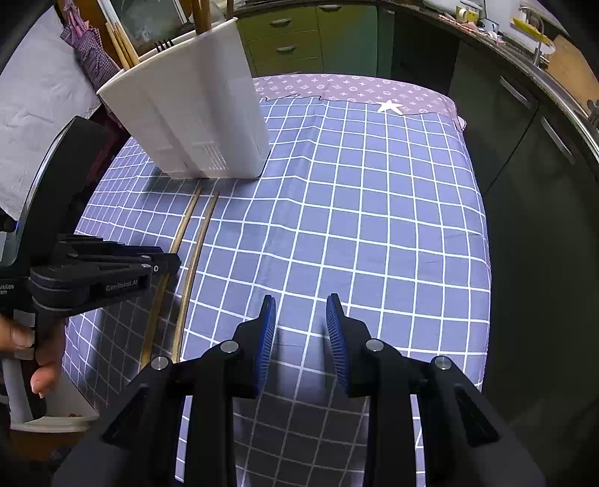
Camera-to-tabletop at (355, 224) range? Round it. around 20 cm
From the camera, how far is the spot at pixel (417, 72)? Round it. around 77 cm
Depth to the spot at pixel (258, 429), please. Round it. around 14 cm
Pick the nearer of the spot at pixel (158, 225) and the spot at pixel (355, 281). the spot at pixel (355, 281)
What's the depth to the spot at pixel (254, 391)? Round it. around 6 cm
Depth estimate for the spot at pixel (341, 119), please. Round it. around 26 cm
